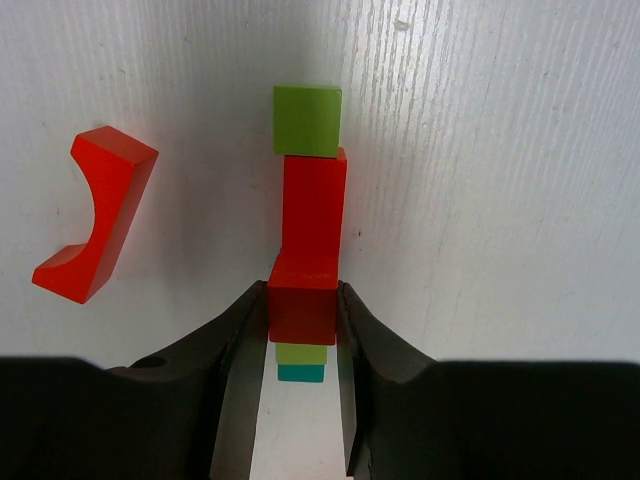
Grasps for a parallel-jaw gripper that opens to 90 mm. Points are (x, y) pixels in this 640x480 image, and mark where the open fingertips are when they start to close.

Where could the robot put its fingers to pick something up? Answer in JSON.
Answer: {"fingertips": [[84, 203], [151, 236]]}

